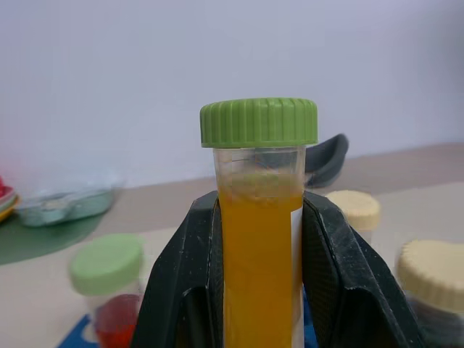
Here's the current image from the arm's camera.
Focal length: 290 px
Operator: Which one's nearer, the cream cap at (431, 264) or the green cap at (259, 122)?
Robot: green cap
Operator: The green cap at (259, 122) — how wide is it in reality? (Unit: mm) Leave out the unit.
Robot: 11
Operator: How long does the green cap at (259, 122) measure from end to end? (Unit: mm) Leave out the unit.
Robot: 30
